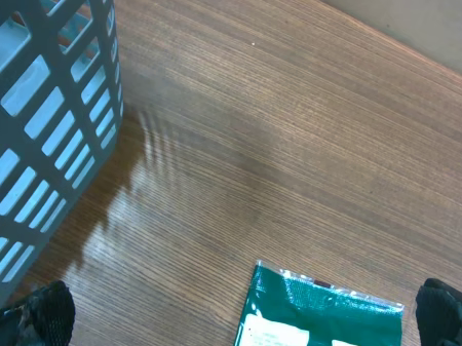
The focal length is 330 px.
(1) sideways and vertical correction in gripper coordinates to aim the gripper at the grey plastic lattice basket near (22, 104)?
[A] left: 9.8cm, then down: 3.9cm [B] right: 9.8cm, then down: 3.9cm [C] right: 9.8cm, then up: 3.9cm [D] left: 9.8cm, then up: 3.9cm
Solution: [D] left: 9.8cm, then up: 3.9cm
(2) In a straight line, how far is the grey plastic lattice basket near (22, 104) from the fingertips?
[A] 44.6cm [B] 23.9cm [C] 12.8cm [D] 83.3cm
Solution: [C] 12.8cm
